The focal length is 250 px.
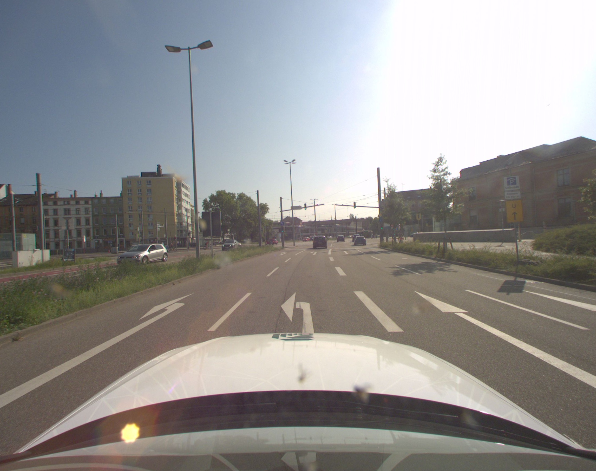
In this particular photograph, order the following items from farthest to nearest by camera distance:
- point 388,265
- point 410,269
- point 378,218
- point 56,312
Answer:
1. point 378,218
2. point 388,265
3. point 410,269
4. point 56,312

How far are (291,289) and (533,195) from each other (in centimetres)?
4843

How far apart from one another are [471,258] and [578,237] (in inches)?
252

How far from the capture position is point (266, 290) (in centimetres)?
742

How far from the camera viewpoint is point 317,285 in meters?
8.04

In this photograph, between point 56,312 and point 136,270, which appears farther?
point 136,270

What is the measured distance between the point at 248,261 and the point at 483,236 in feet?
89.3

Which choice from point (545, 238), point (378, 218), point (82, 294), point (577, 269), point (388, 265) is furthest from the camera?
point (378, 218)

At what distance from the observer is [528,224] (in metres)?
40.0

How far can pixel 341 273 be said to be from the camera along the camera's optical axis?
10.7 metres

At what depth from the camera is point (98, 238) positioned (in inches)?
3016

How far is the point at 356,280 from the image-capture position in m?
8.88

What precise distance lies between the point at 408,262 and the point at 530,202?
39185mm

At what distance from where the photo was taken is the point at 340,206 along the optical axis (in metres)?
36.3

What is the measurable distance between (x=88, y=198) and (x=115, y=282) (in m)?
91.7

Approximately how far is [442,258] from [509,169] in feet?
127

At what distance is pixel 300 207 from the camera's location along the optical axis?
3568cm

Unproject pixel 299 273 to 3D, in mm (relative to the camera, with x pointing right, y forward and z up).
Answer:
(45, 11020, -1622)

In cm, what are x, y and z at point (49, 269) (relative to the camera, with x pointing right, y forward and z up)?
(-1586, 1552, -212)

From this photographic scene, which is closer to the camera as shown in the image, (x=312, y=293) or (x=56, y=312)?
(x=56, y=312)

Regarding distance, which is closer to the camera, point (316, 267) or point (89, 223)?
point (316, 267)

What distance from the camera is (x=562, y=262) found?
8052 mm

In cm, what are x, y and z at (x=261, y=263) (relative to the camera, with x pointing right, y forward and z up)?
(-223, 1535, -168)
